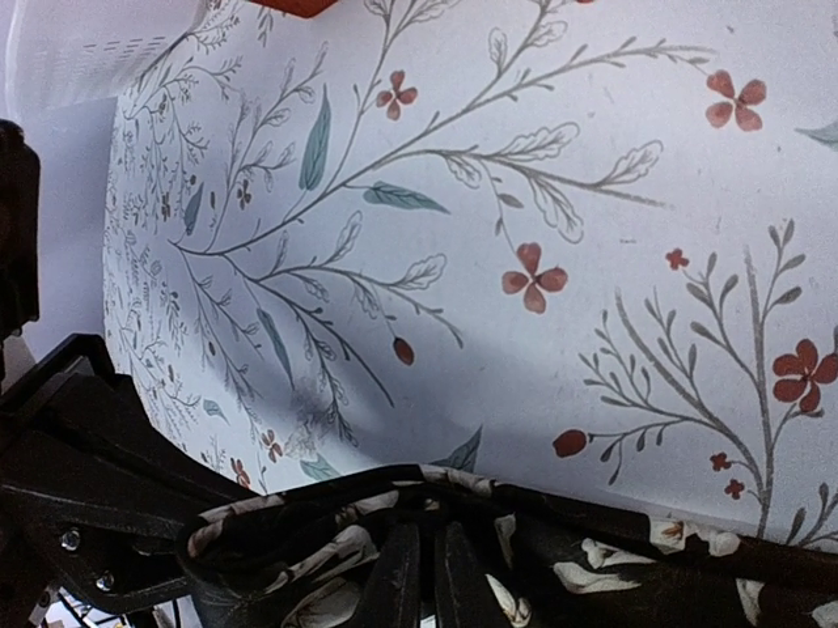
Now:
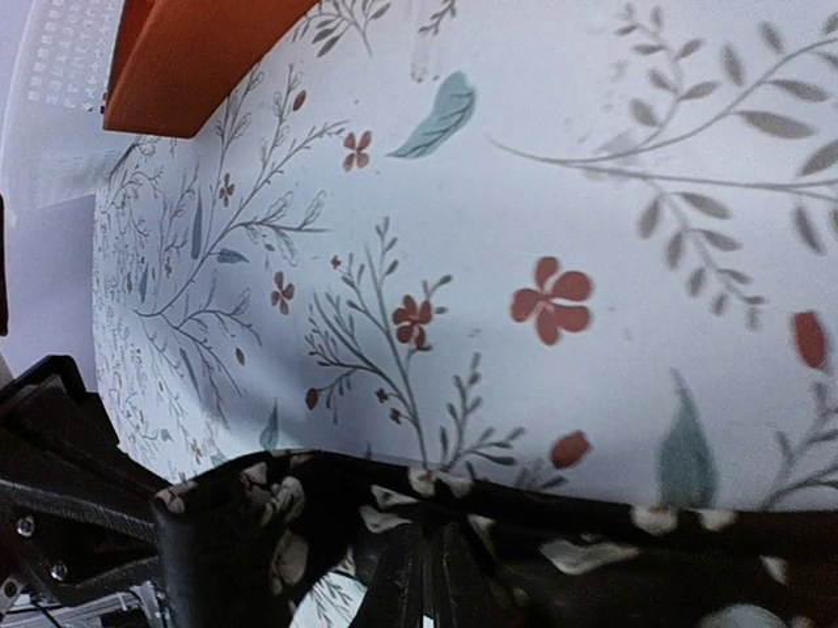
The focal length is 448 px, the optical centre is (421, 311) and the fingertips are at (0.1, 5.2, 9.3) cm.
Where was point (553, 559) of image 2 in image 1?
out of view
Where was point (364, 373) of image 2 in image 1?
[699, 429]
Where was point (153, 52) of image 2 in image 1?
out of view
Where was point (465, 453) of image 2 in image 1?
[818, 538]
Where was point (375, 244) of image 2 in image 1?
[765, 253]
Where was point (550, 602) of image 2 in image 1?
out of view
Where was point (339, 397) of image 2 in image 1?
[634, 450]
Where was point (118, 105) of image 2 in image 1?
out of view
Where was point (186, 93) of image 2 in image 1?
out of view
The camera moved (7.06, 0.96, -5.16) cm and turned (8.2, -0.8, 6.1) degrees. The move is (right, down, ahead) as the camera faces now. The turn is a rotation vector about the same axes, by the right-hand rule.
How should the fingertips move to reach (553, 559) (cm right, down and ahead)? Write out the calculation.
Same point in image 1: out of view, so can't triangulate
Depth: about 7.5 cm
Right of the camera: about 2.6 cm
Down from the camera: about 4.8 cm
From the fingertips = (right, down, depth) - fingertips = (2.6, 4.8, 7.5) - (0.1, 5.2, 9.3) = (2.5, -0.4, -1.8) cm
Between the fingers? maybe
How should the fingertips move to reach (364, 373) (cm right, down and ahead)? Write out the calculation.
Same point in image 1: (699, 429)
Lens distortion: too large to triangulate
Depth: about 11.9 cm
Right of the camera = (x - centre x) * depth / focal length = (364 - 421) * 11.9 / 448 = -1.5 cm
Down from the camera = (y - centre y) * depth / focal length = (373 - 311) * 11.9 / 448 = 1.6 cm
From the fingertips = (right, down, depth) - fingertips = (-1.5, 1.6, 11.9) - (0.1, 5.2, 9.3) = (-1.6, -3.6, 2.6) cm
Between the fingers? no
